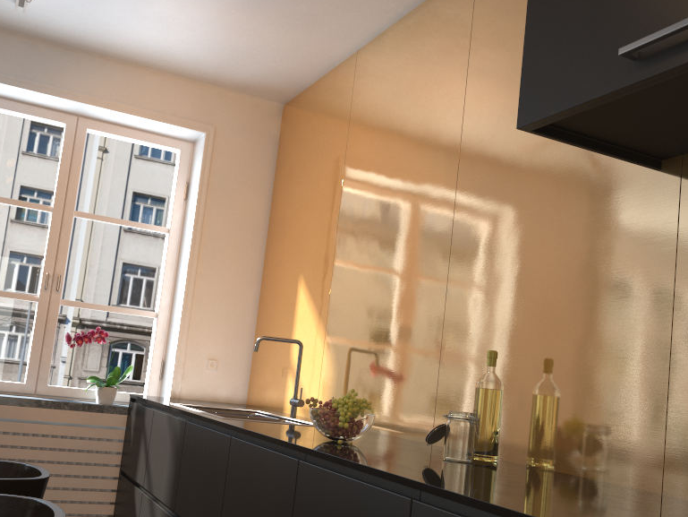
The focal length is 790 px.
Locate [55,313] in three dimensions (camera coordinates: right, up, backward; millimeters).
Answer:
(-1673, -318, -4605)

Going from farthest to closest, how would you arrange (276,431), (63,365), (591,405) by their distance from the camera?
(63,365) → (276,431) → (591,405)

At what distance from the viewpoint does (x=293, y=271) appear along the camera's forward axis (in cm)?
446

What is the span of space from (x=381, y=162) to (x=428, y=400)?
122 cm

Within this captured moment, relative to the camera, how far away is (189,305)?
15.4 ft

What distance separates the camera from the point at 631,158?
2079mm

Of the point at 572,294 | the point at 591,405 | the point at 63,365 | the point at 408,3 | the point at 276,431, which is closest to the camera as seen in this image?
the point at 591,405

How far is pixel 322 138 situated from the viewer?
14.4ft

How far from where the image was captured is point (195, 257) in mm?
4742

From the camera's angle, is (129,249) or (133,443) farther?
(129,249)

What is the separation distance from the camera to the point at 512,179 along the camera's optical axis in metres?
2.73

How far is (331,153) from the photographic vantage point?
4240 mm

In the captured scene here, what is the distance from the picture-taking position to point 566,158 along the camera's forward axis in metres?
2.48

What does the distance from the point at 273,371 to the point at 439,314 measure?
1.73 metres

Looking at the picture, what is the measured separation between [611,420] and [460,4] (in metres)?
1.88

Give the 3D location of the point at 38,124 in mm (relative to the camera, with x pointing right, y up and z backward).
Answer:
(-20322, 8891, -53218)

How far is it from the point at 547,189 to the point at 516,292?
1.14 ft

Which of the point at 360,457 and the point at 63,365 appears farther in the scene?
the point at 63,365

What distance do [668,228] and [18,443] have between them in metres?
3.55

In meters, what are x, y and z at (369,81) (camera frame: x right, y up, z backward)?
(0.13, 0.87, -3.94)

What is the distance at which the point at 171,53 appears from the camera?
447 cm

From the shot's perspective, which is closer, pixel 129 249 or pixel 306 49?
pixel 306 49

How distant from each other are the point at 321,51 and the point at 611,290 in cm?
248
